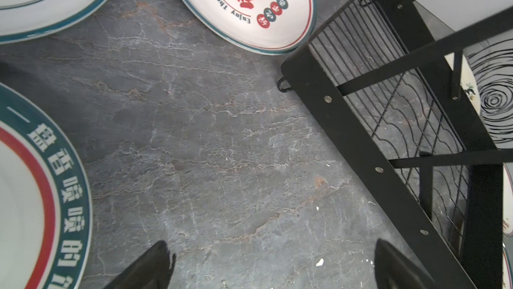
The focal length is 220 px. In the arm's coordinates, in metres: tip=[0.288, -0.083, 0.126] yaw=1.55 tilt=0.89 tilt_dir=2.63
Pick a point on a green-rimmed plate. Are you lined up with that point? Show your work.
Green-rimmed plate: at (12, 197)
Spot straight below the gripper: (201, 222)
Error right in the picture: about -0.122 m
Error up in the picture: about 0.021 m
Picture right, in the arm's axes = (cos(yaw), sin(yaw)) = (cos(1.55), sin(1.55)) = (0.021, 1.000)
Picture up, in the arm's axes = (-sin(yaw), cos(yaw)) = (-1.000, 0.021)
Move = error right * picture right + error up * picture up = -0.122 * (0.021, 1.000) + 0.021 * (-1.000, 0.021) = (-0.024, -0.122) m
New position = tip + move = (0.288, -0.083) + (-0.024, -0.122) = (0.264, -0.205) m
Length of the move = sqrt((-0.024)^2 + (-0.122)^2) = 0.124 m
Lined up (within 0.02 m)? 0.124 >= 0.02, so no
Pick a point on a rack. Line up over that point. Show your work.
Rack: at (386, 129)
Spot straight below the gripper: (201, 222)
Error right in the picture: about 0.257 m
Error up in the picture: about 0.107 m
Picture right, in the arm's axes = (cos(yaw), sin(yaw)) = (cos(1.55), sin(1.55)) = (0.021, 1.000)
Picture up, in the arm's axes = (-sin(yaw), cos(yaw)) = (-1.000, 0.021)
Move = error right * picture right + error up * picture up = 0.257 * (0.021, 1.000) + 0.107 * (-1.000, 0.021) = (-0.102, 0.259) m
New position = tip + move = (0.288, -0.083) + (-0.102, 0.259) = (0.186, 0.176) m
Length of the move = sqrt((-0.102)^2 + 0.259^2) = 0.278 m
Lined up to begin with (within 0.02 m)? 0.278 >= 0.02, so no
